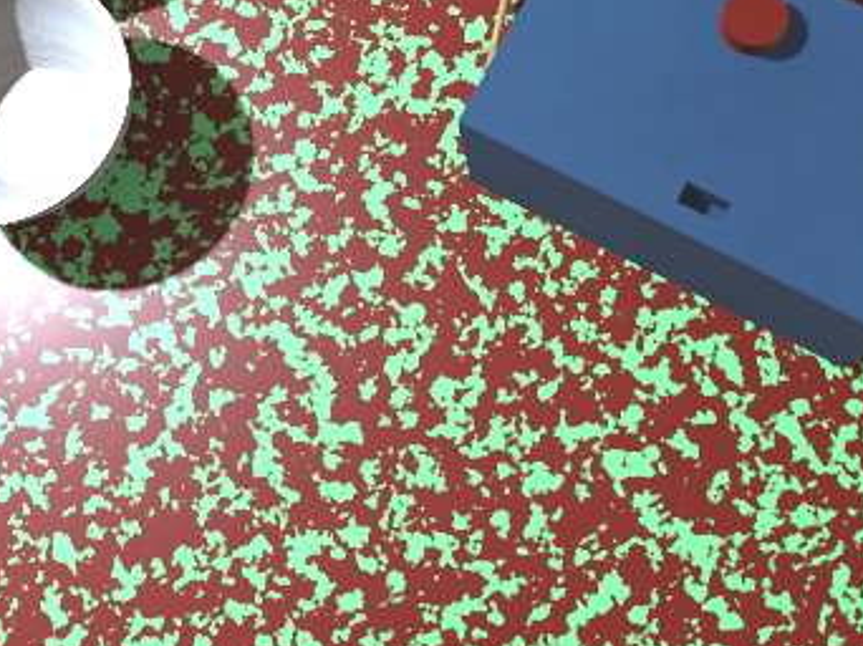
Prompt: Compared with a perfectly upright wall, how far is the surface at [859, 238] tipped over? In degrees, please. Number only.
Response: 90

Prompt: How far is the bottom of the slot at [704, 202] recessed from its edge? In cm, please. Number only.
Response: 0.9

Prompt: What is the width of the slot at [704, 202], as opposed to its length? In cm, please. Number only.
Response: 0.7

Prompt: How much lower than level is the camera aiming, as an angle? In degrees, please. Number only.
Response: 79

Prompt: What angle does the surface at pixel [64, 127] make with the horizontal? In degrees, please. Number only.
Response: 0

